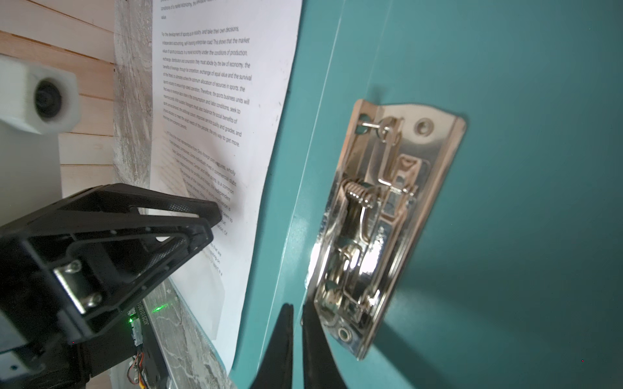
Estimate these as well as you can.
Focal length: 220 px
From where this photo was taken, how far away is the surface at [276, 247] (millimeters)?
Around 127 mm.

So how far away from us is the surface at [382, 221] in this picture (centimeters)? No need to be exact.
Around 8 cm.

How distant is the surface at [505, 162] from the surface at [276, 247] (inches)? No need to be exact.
Around 4 in.

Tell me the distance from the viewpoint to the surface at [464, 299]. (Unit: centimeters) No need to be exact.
Around 7 cm.

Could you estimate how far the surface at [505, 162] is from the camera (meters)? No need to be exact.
Around 0.06 m.

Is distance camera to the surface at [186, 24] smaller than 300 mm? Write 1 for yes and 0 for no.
1

